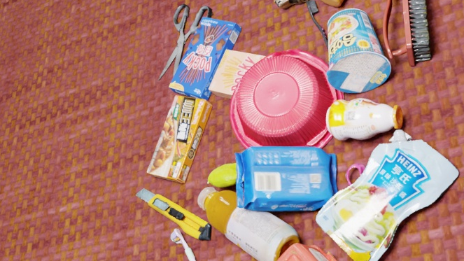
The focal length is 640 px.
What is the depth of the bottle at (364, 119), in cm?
96.1
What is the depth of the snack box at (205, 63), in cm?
120.8
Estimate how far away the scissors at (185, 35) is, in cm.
127.5
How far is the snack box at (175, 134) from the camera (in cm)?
115.4
